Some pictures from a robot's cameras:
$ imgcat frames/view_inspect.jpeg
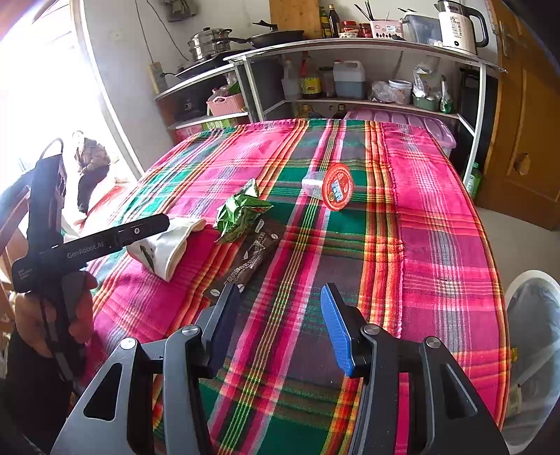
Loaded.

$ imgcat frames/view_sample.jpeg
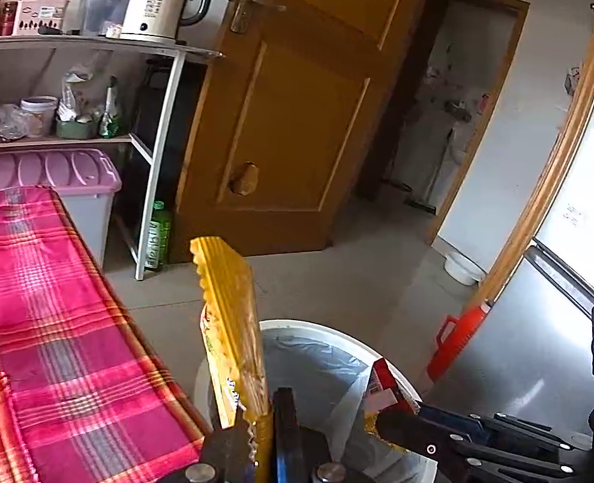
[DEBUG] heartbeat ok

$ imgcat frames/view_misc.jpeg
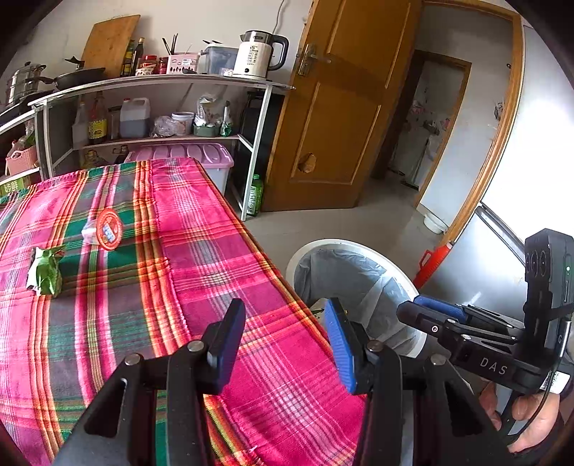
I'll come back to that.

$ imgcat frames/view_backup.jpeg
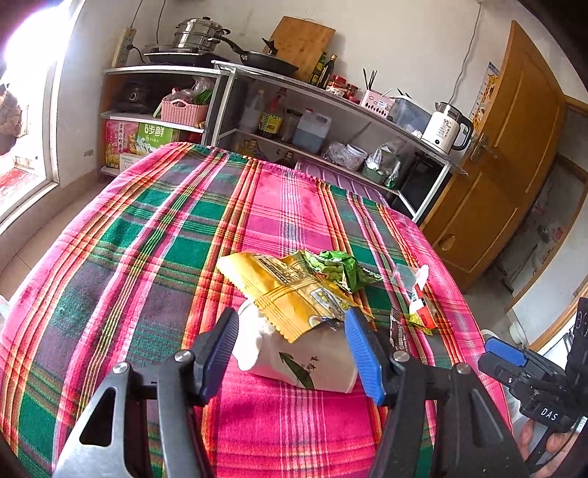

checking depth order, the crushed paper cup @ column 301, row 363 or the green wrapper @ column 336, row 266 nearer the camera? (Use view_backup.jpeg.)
the crushed paper cup
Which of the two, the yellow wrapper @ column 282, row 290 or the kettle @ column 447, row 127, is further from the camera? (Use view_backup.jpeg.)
the kettle
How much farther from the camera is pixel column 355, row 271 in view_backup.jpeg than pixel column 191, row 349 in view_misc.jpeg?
0.140 m
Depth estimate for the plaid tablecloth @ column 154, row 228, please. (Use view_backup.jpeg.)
approximately 0.198 m
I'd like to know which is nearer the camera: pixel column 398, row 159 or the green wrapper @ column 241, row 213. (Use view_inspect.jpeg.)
the green wrapper @ column 241, row 213
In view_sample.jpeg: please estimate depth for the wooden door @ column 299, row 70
approximately 1.144 m
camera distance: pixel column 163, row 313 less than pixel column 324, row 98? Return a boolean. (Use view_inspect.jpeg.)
true
